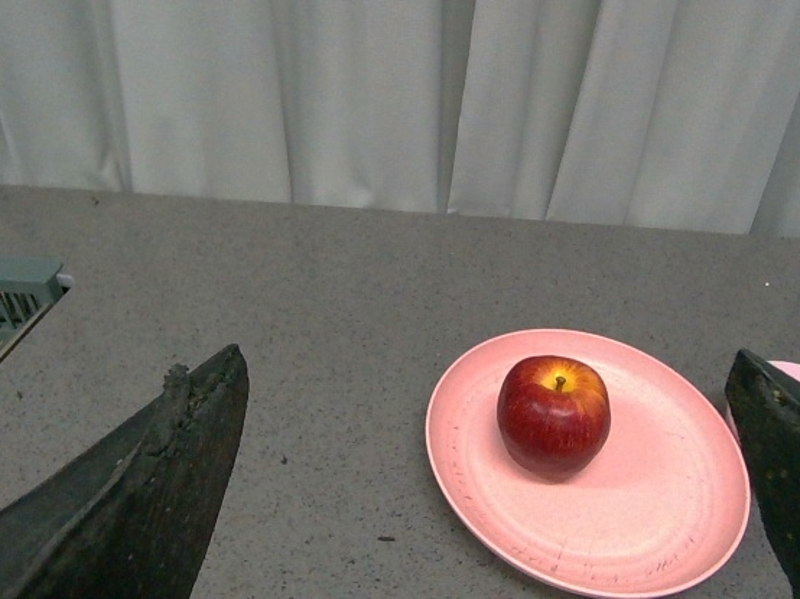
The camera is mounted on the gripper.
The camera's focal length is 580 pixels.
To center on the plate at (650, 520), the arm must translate right.
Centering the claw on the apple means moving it 7.2 centimetres to the right and 20.3 centimetres down.
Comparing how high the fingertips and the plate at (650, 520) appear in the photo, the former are higher.
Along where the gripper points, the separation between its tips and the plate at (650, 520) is 16.8 centimetres.
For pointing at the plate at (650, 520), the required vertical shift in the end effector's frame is down.
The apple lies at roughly 37.8 centimetres from the camera.
